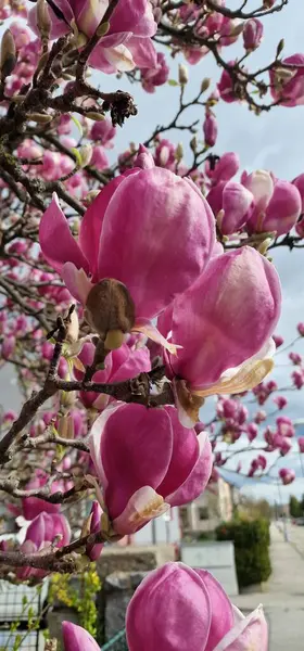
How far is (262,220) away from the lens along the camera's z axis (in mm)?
1083

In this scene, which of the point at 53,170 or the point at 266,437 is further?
the point at 266,437

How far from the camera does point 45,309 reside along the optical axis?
2.43 metres

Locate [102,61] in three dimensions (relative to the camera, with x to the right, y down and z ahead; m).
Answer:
(-0.07, -0.37, 0.83)

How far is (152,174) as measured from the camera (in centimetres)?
45

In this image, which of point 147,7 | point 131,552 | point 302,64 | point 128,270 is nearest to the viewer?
point 128,270

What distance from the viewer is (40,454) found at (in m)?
3.44

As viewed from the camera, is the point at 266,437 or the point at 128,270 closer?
the point at 128,270

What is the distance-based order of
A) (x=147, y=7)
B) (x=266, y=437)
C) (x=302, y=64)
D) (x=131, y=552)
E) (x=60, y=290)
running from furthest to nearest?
(x=131, y=552) > (x=266, y=437) > (x=60, y=290) > (x=302, y=64) > (x=147, y=7)

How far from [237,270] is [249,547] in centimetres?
1163

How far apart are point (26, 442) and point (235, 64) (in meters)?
1.71

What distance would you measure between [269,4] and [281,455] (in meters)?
3.30

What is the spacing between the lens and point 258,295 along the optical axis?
0.46 meters

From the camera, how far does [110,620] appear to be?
4.72m

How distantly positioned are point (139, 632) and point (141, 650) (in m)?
0.02

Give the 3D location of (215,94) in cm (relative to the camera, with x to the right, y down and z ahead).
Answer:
(25, -92, 233)

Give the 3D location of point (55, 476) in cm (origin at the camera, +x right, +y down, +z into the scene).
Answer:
(-18, 28, 109)

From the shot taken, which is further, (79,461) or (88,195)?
(79,461)

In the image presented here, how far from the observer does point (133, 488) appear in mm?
514

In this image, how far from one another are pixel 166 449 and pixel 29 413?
0.20 metres

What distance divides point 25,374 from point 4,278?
107 inches

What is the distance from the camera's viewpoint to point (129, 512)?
0.51 meters

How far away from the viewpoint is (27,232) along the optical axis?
1826 mm
